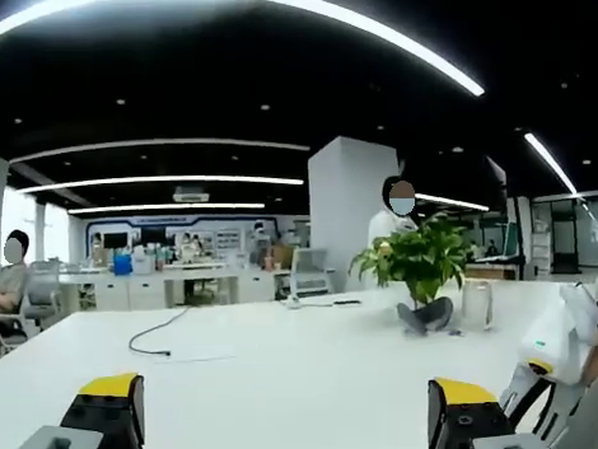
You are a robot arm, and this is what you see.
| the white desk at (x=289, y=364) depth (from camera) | 50.7 centimetres |
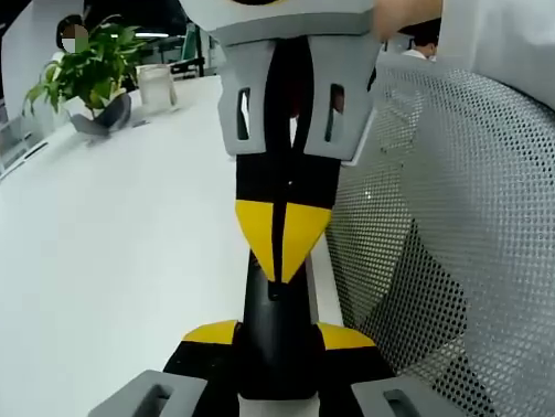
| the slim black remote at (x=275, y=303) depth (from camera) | 10.8 centimetres |
